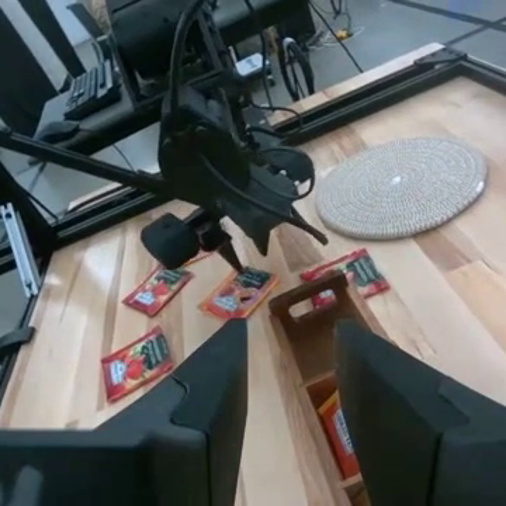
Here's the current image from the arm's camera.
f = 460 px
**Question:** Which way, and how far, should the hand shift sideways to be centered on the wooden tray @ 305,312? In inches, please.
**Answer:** 1.6 in to the right.

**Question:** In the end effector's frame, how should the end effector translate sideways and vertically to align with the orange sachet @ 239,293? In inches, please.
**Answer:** The gripper should go 0.8 in to the left and 6.3 in down.

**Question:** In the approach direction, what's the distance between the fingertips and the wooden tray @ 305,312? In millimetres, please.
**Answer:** Estimated 278 mm.

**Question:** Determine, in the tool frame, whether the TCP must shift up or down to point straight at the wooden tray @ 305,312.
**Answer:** For pointing at the wooden tray @ 305,312, the required vertical shift in the gripper frame is down.

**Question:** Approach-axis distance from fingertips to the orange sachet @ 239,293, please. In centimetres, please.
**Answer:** Roughly 36.2 cm.

